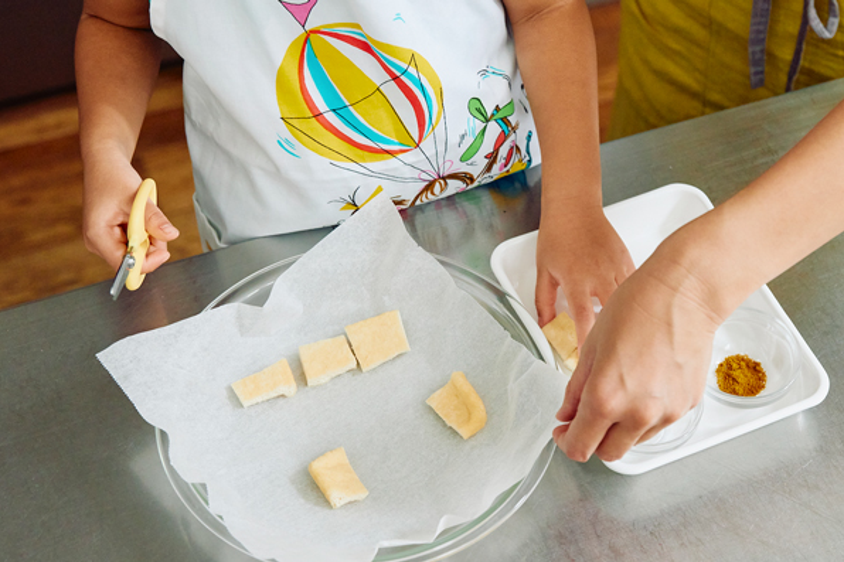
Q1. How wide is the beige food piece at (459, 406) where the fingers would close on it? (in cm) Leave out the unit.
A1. 3.6

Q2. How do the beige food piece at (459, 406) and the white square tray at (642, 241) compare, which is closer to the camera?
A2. beige food piece

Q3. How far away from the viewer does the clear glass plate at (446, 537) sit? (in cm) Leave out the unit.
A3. 62.8

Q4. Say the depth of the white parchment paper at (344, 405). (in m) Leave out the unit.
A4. 0.692

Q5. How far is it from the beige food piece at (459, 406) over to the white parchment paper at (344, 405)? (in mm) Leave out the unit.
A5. 76

